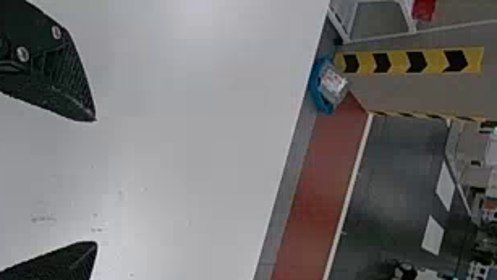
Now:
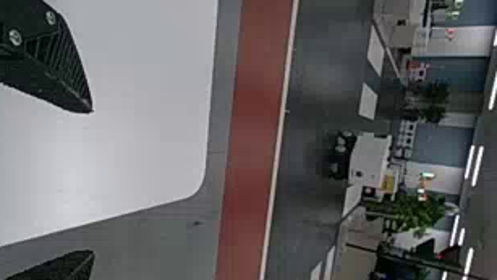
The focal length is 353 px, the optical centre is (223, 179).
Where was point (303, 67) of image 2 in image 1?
[366, 191]
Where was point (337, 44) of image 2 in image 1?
[405, 174]
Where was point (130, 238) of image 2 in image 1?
out of view
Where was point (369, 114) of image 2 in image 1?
[434, 248]
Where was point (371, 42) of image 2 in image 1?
[441, 177]
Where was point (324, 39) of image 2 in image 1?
[392, 168]
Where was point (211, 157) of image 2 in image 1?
[256, 267]
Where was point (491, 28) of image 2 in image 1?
out of view
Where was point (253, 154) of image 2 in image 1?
[301, 271]
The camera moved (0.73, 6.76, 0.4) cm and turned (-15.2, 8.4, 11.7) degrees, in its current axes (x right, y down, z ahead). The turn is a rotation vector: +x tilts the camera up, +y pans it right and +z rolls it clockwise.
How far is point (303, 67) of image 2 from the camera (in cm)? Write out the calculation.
Match in image 1: (366, 191)
Lens distortion: small
Corrected for the turn = (366, 191) rotated by (15.2, -8.4, -11.7) degrees = (303, 74)
Shift in y = 74 - 67 = 7 px, too small to triangulate
Depth by eye ≈ 326.7 cm
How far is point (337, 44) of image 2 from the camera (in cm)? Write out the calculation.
Match in image 1: (405, 174)
Lens distortion: small
Corrected for the turn = (405, 174) rotated by (15.2, -8.4, -11.7) degrees = (337, 49)
Shift in y = 49 - 44 = 5 px, too small to triangulate
Depth by eye ≈ 419.4 cm
